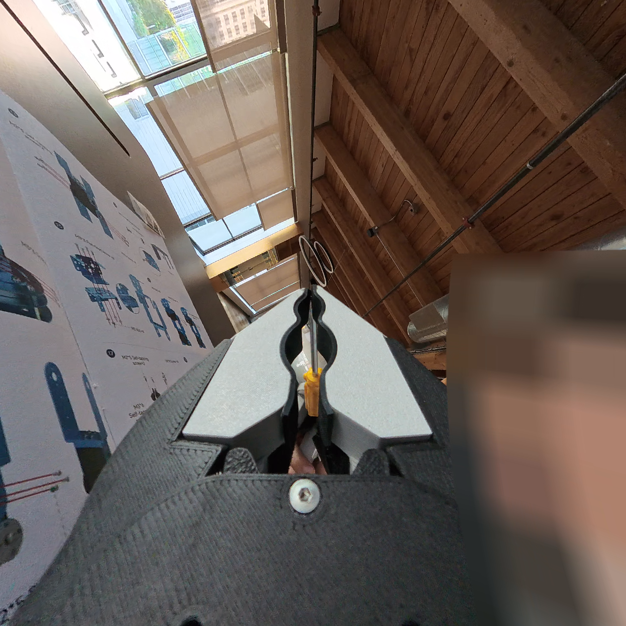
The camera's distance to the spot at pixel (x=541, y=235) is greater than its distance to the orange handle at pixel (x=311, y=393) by 6.3 feet.
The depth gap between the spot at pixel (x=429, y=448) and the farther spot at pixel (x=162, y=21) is 8.3 feet.
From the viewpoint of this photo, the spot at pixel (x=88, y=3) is 7.5 feet away.
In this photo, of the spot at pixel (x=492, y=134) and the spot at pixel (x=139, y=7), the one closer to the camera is the spot at pixel (x=492, y=134).
